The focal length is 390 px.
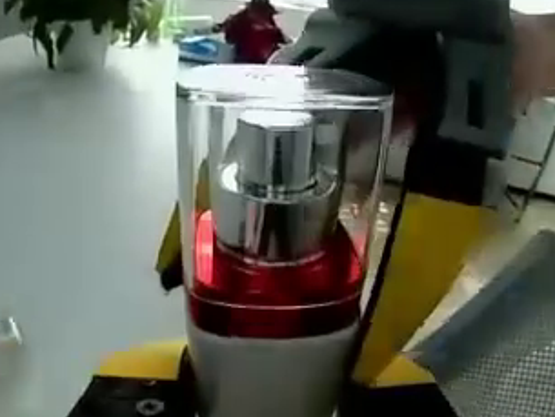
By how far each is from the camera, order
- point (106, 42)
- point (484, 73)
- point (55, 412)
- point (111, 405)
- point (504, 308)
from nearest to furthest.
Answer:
point (111, 405) < point (484, 73) < point (55, 412) < point (504, 308) < point (106, 42)

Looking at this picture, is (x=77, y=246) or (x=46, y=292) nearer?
(x=46, y=292)

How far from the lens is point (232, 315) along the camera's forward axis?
2.95 inches

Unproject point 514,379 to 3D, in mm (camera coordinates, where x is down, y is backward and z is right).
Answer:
(113, -197, 153)

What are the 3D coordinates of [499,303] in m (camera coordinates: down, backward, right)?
(0.067, -0.227, 0.152)

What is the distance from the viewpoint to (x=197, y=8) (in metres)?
2.031

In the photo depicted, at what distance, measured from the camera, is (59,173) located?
1.375 ft

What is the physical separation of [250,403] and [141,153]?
1.535ft

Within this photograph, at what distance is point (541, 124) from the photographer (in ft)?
6.984

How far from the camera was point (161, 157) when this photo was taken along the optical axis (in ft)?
1.639

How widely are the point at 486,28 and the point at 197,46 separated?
0.986 m

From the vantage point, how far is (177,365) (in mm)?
96

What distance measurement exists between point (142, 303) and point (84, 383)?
8.8 cm

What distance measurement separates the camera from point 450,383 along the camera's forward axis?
0.239 metres

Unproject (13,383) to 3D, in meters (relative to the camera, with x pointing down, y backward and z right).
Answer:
(0.125, -0.198, -0.176)

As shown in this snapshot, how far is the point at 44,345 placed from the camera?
0.762ft

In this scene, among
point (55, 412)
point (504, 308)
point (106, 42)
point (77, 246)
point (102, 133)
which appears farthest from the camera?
point (106, 42)

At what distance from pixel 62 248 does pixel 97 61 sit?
0.663m

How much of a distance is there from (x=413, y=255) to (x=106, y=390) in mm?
84

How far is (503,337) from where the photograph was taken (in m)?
0.217

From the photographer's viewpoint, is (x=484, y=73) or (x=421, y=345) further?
(x=421, y=345)

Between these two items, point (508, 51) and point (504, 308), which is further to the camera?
point (504, 308)

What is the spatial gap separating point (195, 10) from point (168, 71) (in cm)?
145.2
